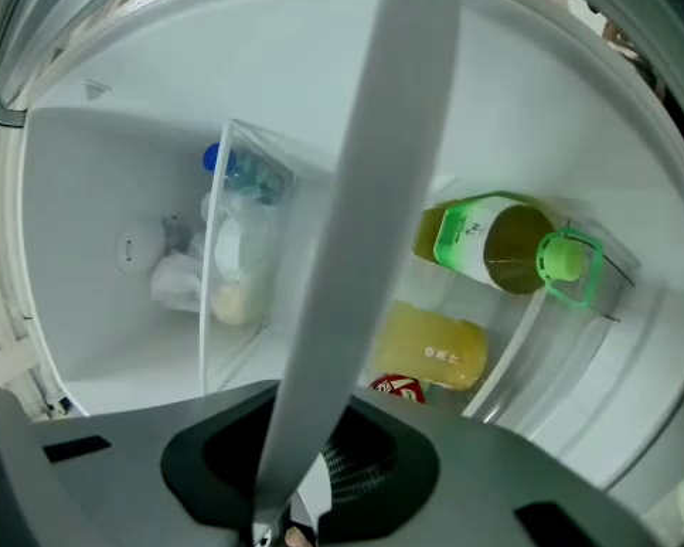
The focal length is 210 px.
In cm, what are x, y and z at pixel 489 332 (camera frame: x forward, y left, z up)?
(27.7, -21.0, -8.2)

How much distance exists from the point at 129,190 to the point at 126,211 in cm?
3.6

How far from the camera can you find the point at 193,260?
1.138 feet

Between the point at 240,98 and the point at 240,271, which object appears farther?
the point at 240,271

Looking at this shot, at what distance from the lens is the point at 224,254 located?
30.3cm

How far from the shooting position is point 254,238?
34.0 centimetres

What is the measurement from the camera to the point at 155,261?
32.3cm

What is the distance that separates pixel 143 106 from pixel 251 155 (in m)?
0.155

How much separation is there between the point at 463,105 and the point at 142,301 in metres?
0.534

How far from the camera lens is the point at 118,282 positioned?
0.833ft

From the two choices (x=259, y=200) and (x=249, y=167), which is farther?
(x=259, y=200)

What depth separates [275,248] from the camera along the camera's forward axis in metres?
0.481

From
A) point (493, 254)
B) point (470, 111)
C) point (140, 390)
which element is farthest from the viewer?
point (140, 390)

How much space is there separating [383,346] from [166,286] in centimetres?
40.0

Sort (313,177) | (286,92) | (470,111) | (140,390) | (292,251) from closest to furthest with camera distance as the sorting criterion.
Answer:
1. (470,111)
2. (286,92)
3. (140,390)
4. (313,177)
5. (292,251)

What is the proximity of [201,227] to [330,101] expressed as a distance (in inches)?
17.19

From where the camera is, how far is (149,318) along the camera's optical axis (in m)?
0.337

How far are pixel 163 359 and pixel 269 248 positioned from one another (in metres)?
0.317

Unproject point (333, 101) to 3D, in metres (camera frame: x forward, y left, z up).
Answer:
(0.135, 0.002, 0.128)

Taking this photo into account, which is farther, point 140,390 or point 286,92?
point 140,390

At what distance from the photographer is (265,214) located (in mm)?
369

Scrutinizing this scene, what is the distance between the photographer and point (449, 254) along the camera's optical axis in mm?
247

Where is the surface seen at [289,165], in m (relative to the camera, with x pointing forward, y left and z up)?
(0.356, 0.091, 0.198)
